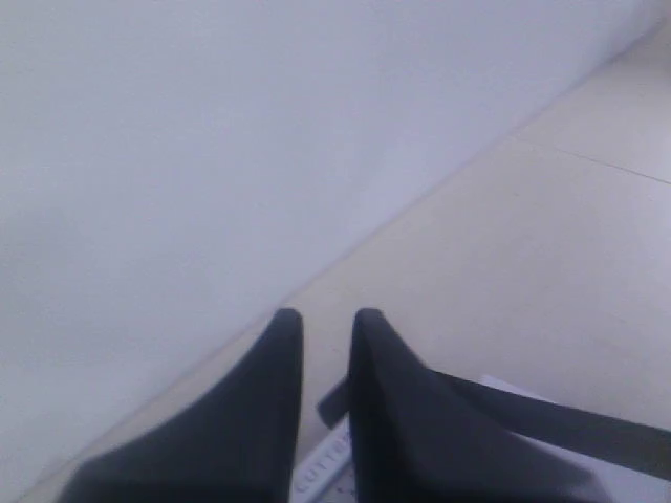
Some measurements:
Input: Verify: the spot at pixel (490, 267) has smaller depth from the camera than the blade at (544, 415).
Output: No.
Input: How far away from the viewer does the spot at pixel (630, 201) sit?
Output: Approx. 0.527 m.
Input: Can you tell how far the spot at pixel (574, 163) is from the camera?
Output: Approx. 0.595 m.
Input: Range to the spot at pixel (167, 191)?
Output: Approx. 0.333 m.
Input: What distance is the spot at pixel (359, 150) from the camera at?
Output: Approx. 0.456 m.
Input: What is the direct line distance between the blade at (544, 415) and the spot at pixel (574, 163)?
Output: Approx. 0.412 m.
